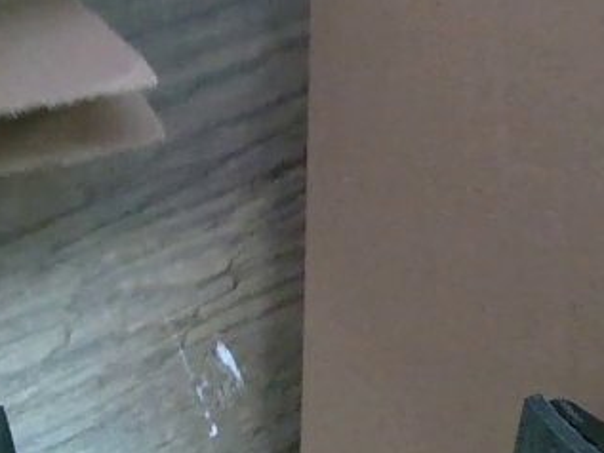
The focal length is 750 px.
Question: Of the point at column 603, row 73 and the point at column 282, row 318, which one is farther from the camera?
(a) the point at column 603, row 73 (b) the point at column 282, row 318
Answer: (b) the point at column 282, row 318

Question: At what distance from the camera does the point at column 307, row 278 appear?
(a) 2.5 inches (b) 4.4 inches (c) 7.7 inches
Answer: (c) 7.7 inches

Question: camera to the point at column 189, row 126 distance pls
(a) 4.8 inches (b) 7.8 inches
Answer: (b) 7.8 inches

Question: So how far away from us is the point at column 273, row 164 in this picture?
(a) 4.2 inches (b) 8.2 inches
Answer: (b) 8.2 inches

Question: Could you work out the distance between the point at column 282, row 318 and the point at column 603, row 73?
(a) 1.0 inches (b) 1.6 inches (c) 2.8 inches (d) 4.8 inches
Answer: (d) 4.8 inches

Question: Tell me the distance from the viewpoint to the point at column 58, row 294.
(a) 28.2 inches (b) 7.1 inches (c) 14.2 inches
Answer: (b) 7.1 inches

